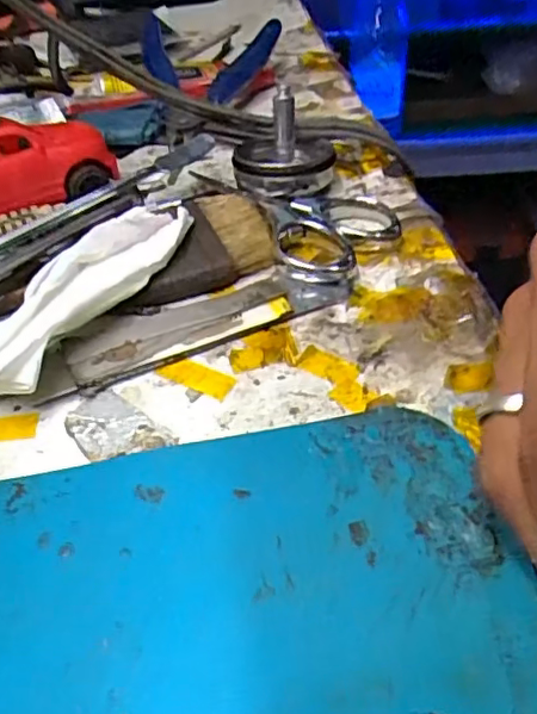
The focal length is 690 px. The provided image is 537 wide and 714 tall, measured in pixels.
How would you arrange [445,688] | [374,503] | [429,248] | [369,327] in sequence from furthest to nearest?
[429,248], [369,327], [374,503], [445,688]

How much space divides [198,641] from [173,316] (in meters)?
0.111

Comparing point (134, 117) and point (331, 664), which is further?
point (134, 117)

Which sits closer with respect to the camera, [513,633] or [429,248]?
[513,633]

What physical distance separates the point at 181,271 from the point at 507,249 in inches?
42.71

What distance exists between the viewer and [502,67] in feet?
3.775

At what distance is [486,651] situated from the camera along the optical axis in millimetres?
141

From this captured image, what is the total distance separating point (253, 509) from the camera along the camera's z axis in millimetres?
170

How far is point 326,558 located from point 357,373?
0.064 metres

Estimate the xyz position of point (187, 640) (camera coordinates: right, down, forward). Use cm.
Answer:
(-1.8, 6.2, 14.7)

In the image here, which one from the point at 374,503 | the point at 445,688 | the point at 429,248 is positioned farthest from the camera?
the point at 429,248

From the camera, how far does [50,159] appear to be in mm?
269

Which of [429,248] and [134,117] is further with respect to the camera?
[134,117]

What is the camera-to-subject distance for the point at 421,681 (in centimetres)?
13.7

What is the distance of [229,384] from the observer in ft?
0.678

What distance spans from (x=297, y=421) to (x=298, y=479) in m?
0.022

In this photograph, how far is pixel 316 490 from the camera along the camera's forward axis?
174 millimetres

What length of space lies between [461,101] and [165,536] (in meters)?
1.145

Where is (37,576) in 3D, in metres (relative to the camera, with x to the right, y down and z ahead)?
(-0.056, 0.053, 0.161)

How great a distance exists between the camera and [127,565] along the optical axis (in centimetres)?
16.1

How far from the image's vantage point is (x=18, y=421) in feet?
0.664

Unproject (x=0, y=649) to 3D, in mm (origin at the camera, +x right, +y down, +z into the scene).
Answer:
(-60, 65, 147)

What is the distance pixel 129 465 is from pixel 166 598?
0.042 meters
